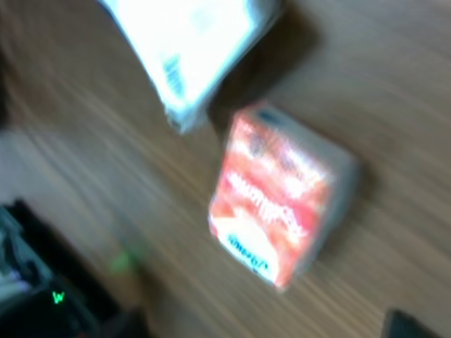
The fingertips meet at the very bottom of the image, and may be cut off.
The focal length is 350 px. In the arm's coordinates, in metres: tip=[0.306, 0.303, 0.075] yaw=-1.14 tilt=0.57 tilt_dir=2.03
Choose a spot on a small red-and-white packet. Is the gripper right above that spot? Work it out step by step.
Small red-and-white packet: pixel (287, 178)
Where the gripper would land: (368, 200)
Gap right in the picture ~ -0.026 m
Gap up in the picture ~ 0.014 m
Picture right, in the arm's axes = (cos(yaw), sin(yaw)) = (cos(-1.14), sin(-1.14)) = (0.418, -0.909)
Picture up, in the arm's axes = (-sin(yaw), cos(yaw)) = (0.909, 0.418)
Move = gap right * picture right + gap up * picture up = -0.026 * (0.418, -0.909) + 0.014 * (0.909, 0.418) = (0.002, 0.029) m
New position = tip + move = (0.306, 0.303) + (0.002, 0.029) = (0.308, 0.332) m
Length of the move = sqrt(0.002**2 + 0.029**2) = 0.029 m
Lined up (within 0.02 m)? 0.029 >= 0.02, so no
